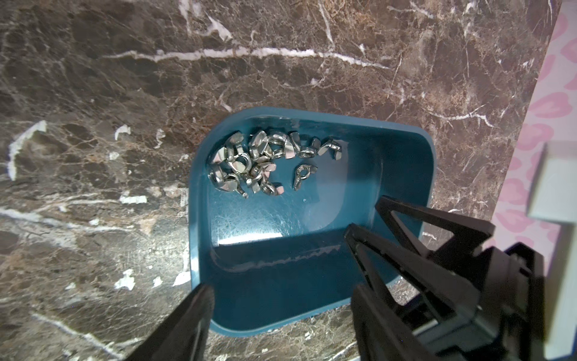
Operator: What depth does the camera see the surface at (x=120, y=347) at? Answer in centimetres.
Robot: Roughly 19 centimetres.
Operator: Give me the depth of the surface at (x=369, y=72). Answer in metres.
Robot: Roughly 0.23 metres.
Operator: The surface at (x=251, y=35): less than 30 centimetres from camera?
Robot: Yes.
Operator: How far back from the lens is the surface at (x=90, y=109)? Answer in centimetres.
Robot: Roughly 14 centimetres.
